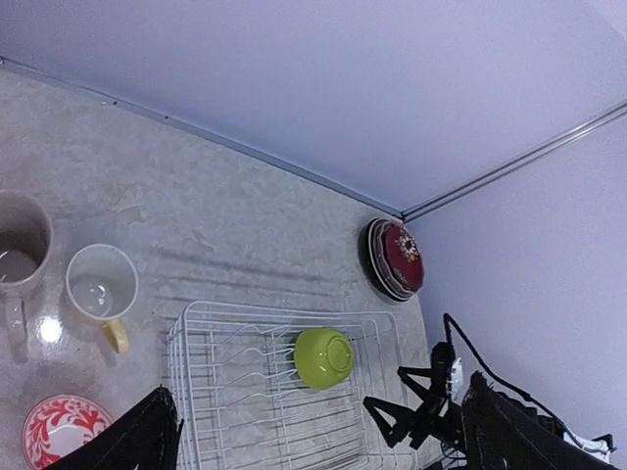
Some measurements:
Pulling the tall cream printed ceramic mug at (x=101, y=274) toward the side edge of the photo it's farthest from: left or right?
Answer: right
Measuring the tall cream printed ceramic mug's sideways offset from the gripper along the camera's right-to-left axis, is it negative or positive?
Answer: positive
